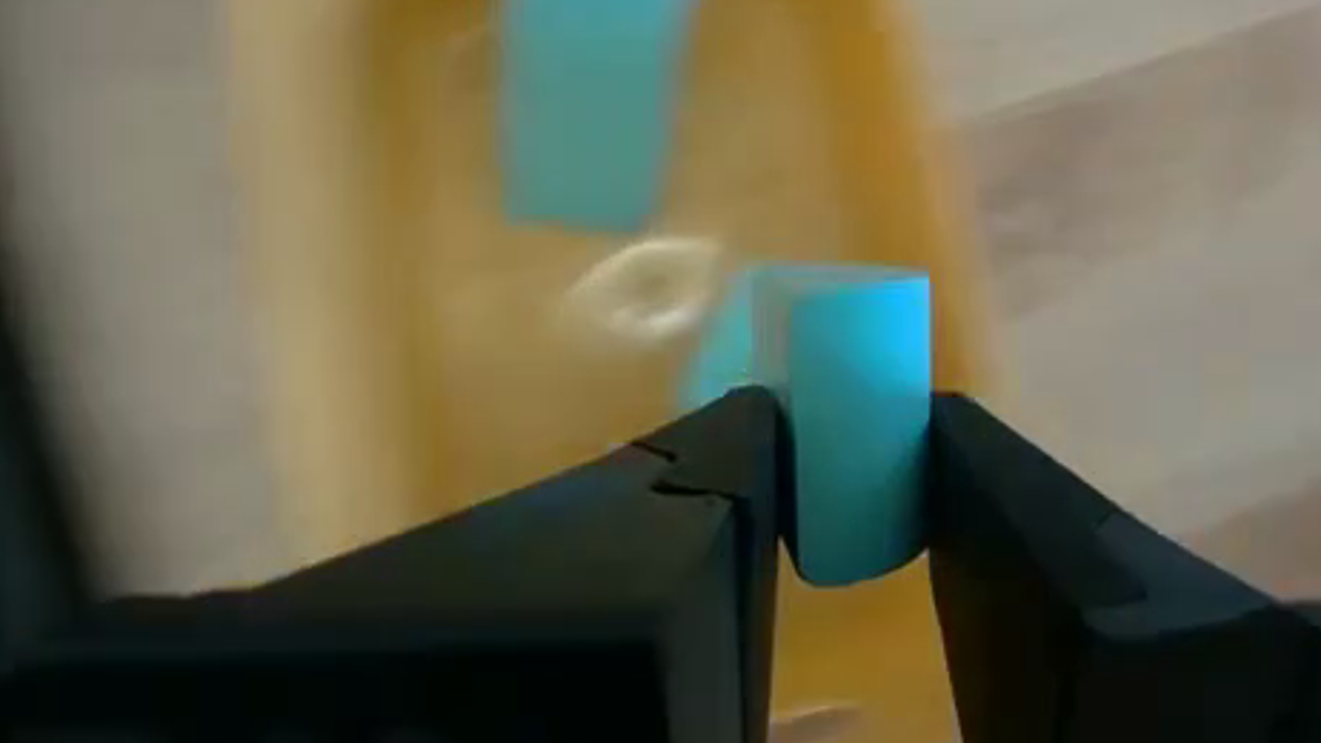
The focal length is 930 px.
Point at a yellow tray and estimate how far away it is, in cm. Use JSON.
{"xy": [464, 375], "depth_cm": 17.6}
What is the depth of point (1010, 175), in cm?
20.3
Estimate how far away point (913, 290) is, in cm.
9.4
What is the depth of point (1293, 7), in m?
0.22
